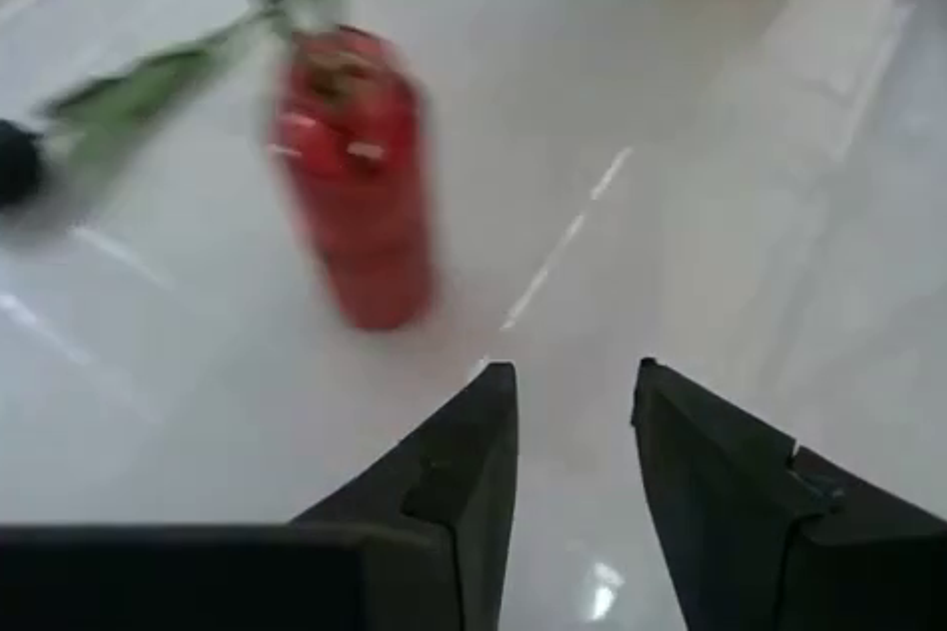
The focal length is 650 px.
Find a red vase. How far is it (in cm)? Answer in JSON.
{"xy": [348, 114], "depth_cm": 19.3}
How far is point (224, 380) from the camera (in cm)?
27.7
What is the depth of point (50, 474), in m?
0.255
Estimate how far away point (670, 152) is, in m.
0.354
